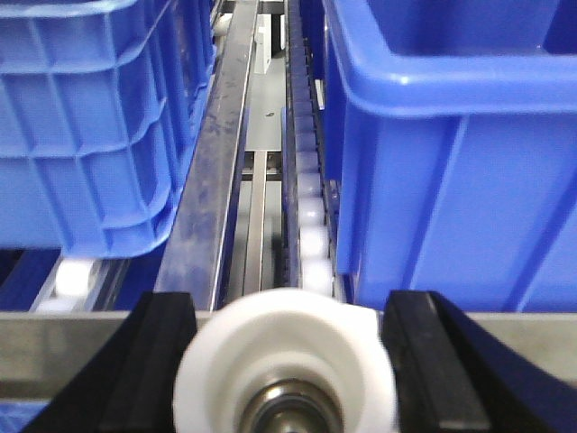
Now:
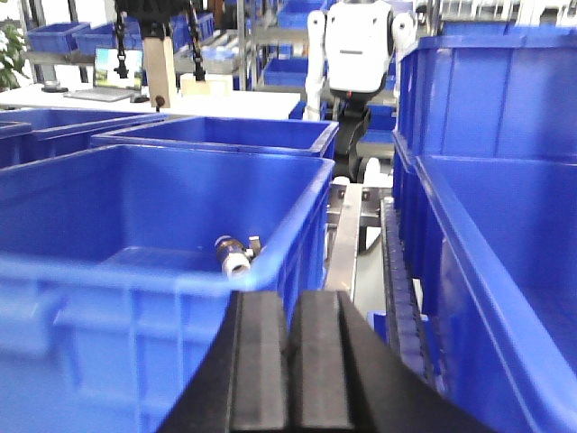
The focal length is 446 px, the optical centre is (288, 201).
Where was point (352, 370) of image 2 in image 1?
on the gripper
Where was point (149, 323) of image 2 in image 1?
[24, 63]
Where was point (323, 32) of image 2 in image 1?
out of view
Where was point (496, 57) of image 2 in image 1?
out of view
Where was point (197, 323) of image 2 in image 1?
[75, 59]
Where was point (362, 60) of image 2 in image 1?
out of view
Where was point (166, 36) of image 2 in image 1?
out of view
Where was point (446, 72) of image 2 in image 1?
out of view
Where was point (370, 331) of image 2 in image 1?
on the gripper
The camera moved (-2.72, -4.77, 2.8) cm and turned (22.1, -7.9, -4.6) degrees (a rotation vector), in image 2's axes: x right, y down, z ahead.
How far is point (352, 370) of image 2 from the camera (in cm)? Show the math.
Same point in image 1: it moves with the camera, so can't triangulate
Depth ≈ 8.8 cm
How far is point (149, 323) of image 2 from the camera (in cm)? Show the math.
Same point in image 1: (24, 63)
Lens distortion: small
Without the rotation = (24, 63) rotated by (-22.1, 7.9, 4.6) degrees = (115, 226)
Shift in y = 226 − 323 = -97 px
Pixels from centre = 226 − 201 = 25 px
Depth = (focal length × move down − pixels from centre × move ahead) / shift = (446 × (-4.77) − 25 × 2.8) / (-97) = (-2127.42 − 70) / (-97) = -2197.42 / (-97) = 22.7 cm
